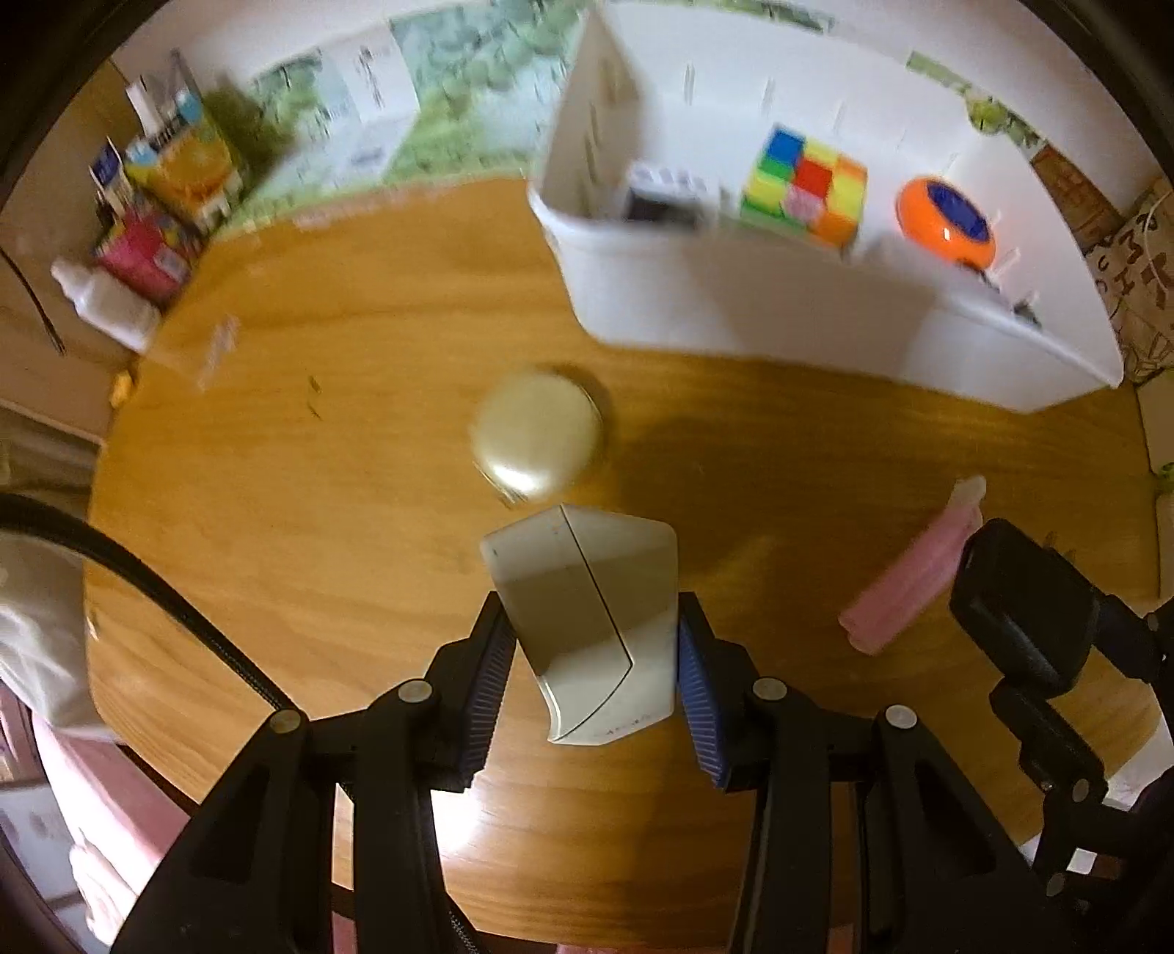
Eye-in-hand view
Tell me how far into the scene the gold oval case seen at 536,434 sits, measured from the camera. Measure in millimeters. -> The gold oval case seen at 536,434 sits about 161 millimeters away.
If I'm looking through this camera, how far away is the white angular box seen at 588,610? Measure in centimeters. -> It's 10.2 centimeters away.
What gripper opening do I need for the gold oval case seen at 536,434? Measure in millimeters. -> I'd estimate 50 millimeters.
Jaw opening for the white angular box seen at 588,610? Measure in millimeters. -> 40 millimeters, roughly.
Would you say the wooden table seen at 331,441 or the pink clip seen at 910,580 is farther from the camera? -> The more distant is the wooden table.
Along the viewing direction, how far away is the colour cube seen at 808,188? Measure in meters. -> Around 0.170 meters.
